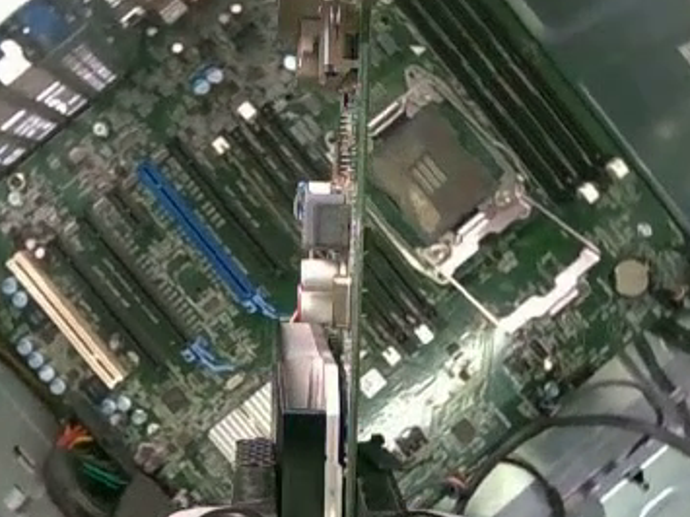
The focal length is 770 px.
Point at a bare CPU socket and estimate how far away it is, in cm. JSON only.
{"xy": [444, 170], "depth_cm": 41.1}
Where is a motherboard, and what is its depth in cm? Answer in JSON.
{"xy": [241, 201], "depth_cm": 41.0}
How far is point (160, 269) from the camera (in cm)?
41.0
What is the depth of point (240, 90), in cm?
40.9
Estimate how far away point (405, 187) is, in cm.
41.1
